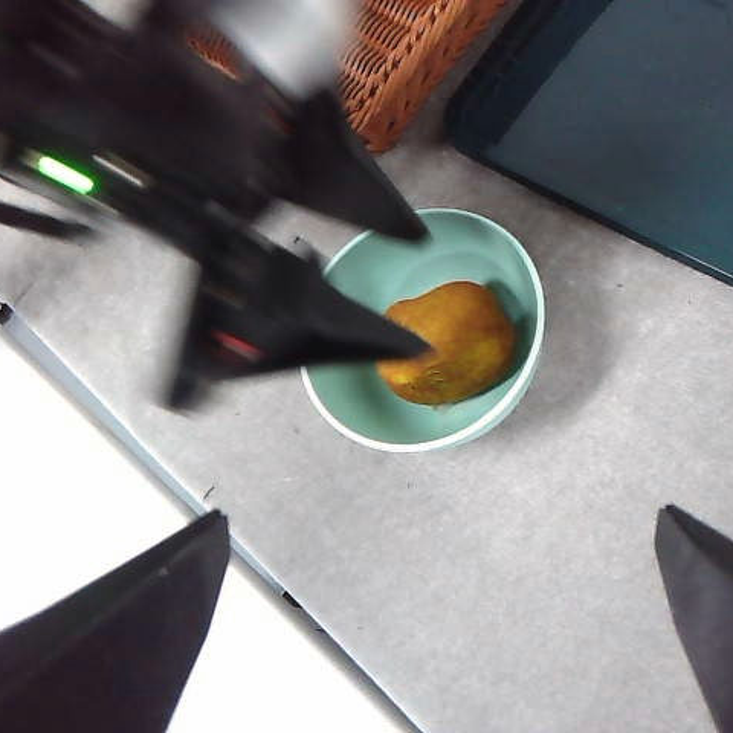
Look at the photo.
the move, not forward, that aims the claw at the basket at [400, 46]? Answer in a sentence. To line the gripper up with the basket at [400, 46], it should move 2.2 cm left and 9.7 cm up.
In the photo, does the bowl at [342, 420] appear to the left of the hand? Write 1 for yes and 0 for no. 1
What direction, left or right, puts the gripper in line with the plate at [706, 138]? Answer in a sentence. Measured against the claw, the plate at [706, 138] lies right.
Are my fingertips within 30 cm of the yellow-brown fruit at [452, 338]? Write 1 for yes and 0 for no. 1
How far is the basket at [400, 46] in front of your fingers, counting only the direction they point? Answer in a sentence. The forward offset of the basket at [400, 46] from the gripper's fingertips along the gripper's axis is 29.6 cm.
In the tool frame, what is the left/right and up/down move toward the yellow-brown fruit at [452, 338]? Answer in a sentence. In gripper coordinates, pointing the fingers straight at the yellow-brown fruit at [452, 338] calls for a shift of 0.4 cm right and 3.2 cm down.
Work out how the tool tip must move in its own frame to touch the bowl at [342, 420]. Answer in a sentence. Using the gripper's own axes, the move from the fingertips to the bowl at [342, 420] is 4.8 cm left, 7.0 cm down and 18.8 cm forward.
